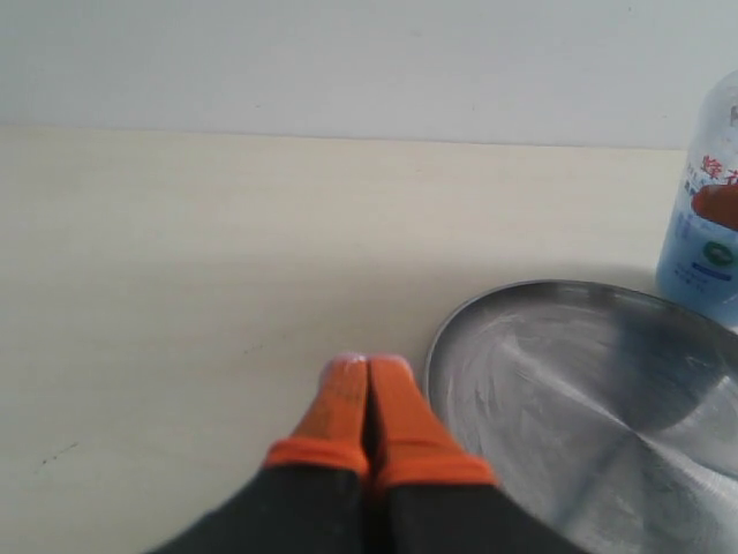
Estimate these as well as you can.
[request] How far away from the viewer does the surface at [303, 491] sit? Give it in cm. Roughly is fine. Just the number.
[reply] 7
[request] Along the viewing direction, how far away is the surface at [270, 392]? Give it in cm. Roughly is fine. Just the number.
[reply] 35
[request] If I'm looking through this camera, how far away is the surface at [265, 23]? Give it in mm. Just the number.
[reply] 588
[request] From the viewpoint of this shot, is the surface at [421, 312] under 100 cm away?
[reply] yep
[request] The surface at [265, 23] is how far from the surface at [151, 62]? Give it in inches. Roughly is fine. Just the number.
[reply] 5
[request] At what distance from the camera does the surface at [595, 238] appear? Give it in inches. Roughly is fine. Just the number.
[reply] 21
